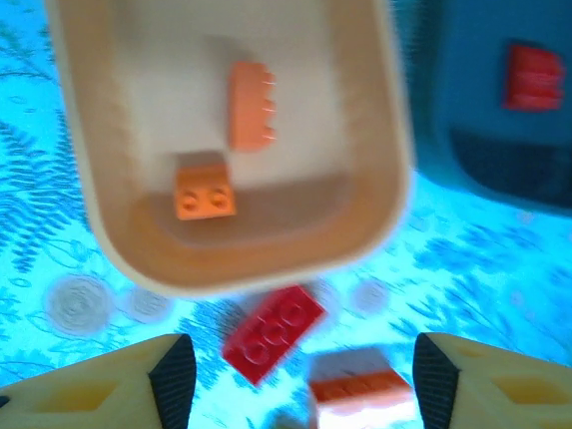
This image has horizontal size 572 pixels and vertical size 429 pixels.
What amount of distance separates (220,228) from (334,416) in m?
0.14

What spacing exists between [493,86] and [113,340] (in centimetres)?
31.8

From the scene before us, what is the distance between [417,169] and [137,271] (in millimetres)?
194

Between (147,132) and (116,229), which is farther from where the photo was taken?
(147,132)

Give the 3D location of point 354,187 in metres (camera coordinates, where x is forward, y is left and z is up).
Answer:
(0.257, -0.046, 0.018)

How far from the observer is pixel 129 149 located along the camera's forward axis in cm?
23.8

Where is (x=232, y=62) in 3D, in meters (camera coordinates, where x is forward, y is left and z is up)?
(0.251, 0.035, 0.098)

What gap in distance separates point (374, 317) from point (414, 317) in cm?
3.1

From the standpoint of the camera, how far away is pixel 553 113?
28.9 centimetres

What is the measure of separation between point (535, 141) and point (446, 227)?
9.8 cm

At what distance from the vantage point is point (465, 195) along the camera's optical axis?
0.929ft

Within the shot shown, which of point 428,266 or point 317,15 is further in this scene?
point 428,266

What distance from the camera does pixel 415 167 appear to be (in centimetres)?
27.1

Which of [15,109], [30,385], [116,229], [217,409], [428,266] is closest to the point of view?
[30,385]

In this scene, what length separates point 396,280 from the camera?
0.906ft

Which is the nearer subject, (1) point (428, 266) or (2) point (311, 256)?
(2) point (311, 256)

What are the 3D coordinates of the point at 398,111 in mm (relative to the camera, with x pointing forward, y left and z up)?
(208, -61, 56)

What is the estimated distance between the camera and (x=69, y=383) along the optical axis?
2.79 inches

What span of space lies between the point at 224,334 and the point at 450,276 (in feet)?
0.55

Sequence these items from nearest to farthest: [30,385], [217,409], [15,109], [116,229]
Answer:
[30,385], [116,229], [15,109], [217,409]

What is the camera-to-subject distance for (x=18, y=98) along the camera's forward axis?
0.770ft

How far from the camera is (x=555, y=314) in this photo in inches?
11.74

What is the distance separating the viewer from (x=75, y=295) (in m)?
0.24
